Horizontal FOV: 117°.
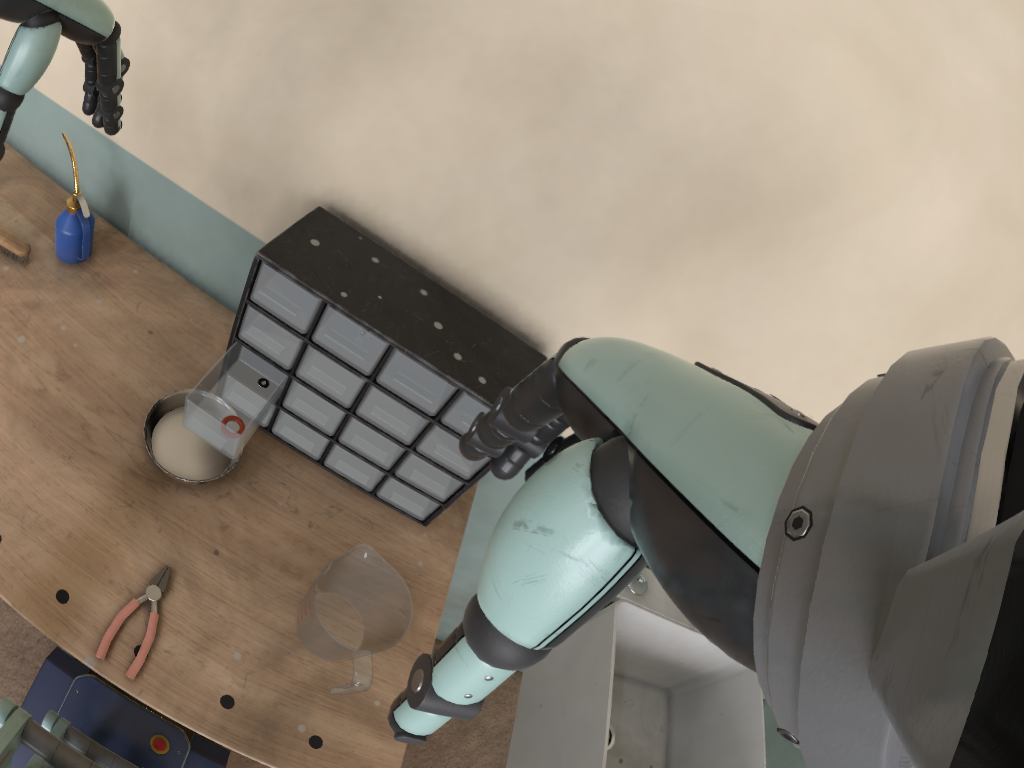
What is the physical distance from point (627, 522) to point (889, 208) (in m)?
0.70

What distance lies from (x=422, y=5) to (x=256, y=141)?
0.31m

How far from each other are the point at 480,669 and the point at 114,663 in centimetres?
59.3

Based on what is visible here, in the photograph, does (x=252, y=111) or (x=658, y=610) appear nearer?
(x=252, y=111)

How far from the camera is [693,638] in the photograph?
104.6cm

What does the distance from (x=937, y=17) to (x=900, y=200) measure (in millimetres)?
266

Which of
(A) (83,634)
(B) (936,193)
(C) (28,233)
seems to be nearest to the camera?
(A) (83,634)

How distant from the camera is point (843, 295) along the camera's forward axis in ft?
2.00

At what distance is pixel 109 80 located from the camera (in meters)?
0.21

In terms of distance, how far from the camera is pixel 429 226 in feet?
2.17

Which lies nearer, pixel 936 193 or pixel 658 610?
pixel 936 193

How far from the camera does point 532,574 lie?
91mm

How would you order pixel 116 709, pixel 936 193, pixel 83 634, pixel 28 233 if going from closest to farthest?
1. pixel 83 634
2. pixel 936 193
3. pixel 28 233
4. pixel 116 709

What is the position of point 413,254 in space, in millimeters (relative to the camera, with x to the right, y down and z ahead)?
(-141, -185, 692)

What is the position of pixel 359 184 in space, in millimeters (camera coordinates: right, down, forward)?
(-211, -276, 635)

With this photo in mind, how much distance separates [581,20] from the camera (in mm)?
465

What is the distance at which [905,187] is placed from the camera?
0.49 meters

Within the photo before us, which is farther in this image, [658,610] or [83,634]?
[658,610]

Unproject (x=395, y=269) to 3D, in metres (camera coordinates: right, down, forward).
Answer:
(-0.156, -0.154, 0.650)

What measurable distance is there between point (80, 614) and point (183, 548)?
17.2 centimetres

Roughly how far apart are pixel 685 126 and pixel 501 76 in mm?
228

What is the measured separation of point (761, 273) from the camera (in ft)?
2.03

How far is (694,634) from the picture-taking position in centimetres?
103.3
